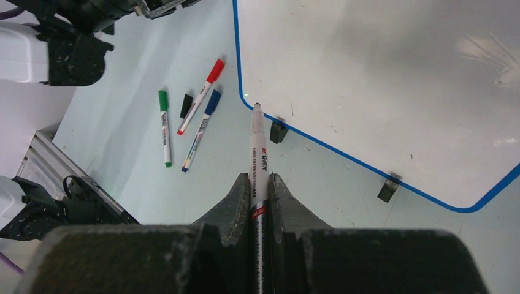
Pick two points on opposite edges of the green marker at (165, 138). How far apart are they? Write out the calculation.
Physical size ≈ 13.9 cm
Endpoints: (162, 90), (168, 167)
Apparent size = √((168 − 162)² + (167 − 90)²) = 77 px
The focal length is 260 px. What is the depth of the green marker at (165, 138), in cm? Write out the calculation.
Distance = focal length × physical size ÷ apparent size = 260 × 13.9 ÷ 77 = 46.9 cm
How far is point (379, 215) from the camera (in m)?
0.31
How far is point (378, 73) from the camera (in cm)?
23.0
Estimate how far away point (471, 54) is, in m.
0.18
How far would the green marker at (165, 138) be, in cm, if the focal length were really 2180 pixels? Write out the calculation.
Distance = focal length × physical size ÷ apparent size = 2180 × 13.9 ÷ 77 = 393.5 cm
